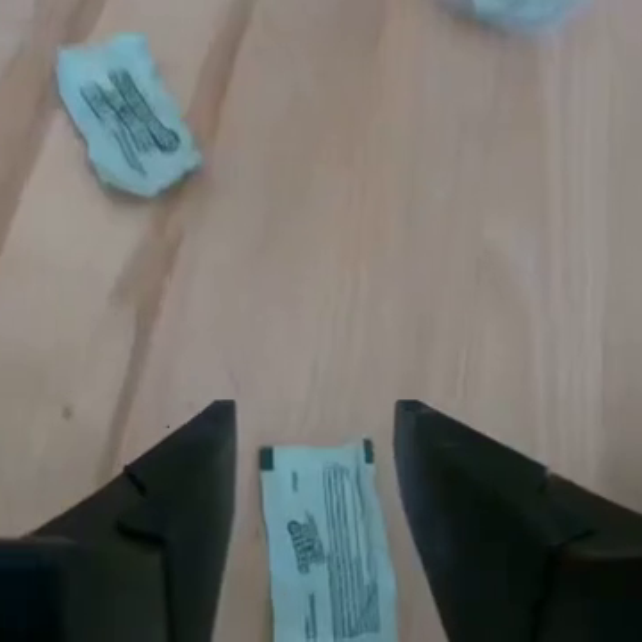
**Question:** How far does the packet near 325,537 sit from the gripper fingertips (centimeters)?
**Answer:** The distance separating the packet near 325,537 from the fingertips is 6 cm.

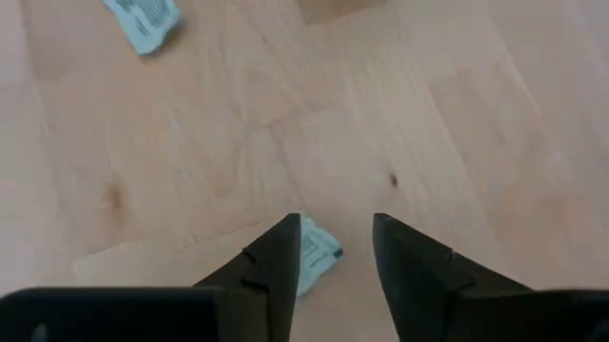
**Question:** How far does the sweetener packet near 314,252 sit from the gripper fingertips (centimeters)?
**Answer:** The distance separating the sweetener packet near 314,252 from the fingertips is 3 cm.

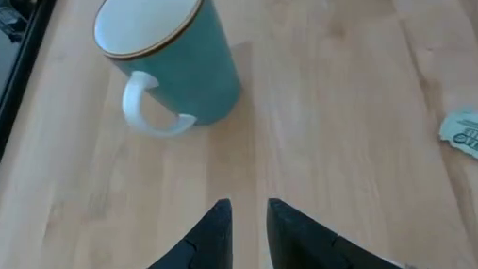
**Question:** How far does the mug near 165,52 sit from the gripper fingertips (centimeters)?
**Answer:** The distance separating the mug near 165,52 from the fingertips is 14 cm.

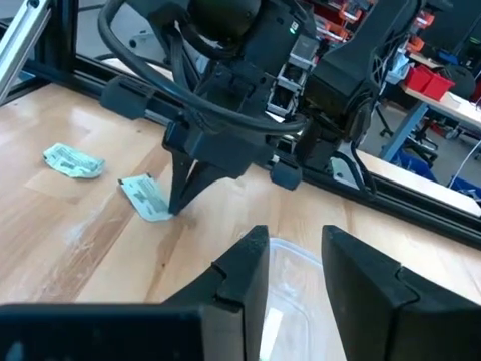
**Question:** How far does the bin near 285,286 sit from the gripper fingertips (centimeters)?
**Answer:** The distance separating the bin near 285,286 from the fingertips is 20 cm.

